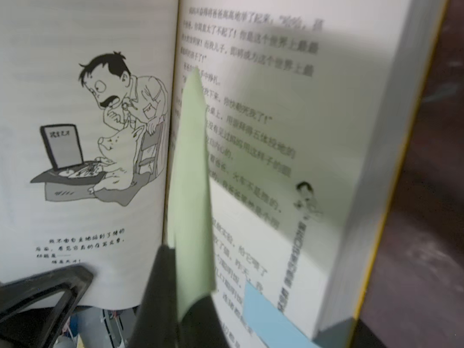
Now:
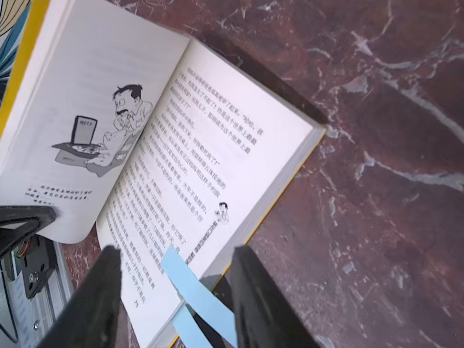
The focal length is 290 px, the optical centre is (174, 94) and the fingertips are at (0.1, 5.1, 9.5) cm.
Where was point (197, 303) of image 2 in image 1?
out of view
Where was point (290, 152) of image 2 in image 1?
[397, 25]
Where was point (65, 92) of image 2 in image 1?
[4, 97]
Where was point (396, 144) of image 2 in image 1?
out of view
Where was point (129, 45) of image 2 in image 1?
out of view
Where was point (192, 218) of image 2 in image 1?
[263, 226]
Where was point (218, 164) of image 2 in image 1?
[270, 120]
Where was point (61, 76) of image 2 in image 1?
out of view
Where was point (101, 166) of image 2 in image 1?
[120, 190]
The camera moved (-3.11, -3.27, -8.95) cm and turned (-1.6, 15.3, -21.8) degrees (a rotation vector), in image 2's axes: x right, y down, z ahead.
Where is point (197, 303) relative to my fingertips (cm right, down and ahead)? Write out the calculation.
In image 1: out of view, so can't triangulate
Depth by eye ~ 21.0 cm
Right of the camera ~ 1.7 cm
Down from the camera ~ 14.2 cm
From the fingertips = (right, down, depth) - fingertips = (1.7, 14.2, 21.0) - (0.1, 5.1, 9.5) = (1.6, 9.1, 11.5) cm
Between the fingers? no
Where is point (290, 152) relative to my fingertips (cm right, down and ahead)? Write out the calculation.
In image 1: (397, 25)
Lens distortion: small, but non-square pixels can throw off triangulation
Depth by eye ~ 19.0 cm
Right of the camera ~ 7.6 cm
Down from the camera ~ 3.6 cm
From the fingertips = (right, down, depth) - fingertips = (7.6, 3.6, 19.0) - (0.1, 5.1, 9.5) = (7.5, -1.5, 9.5) cm
Between the fingers? no
